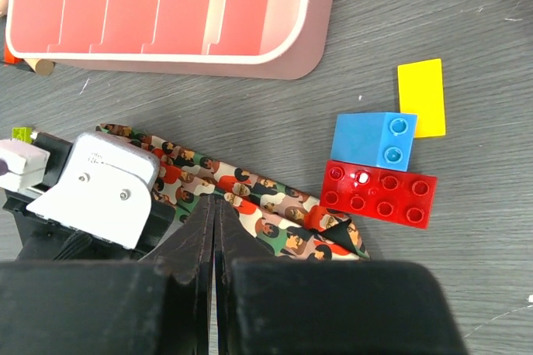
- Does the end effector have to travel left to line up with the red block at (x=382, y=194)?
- no
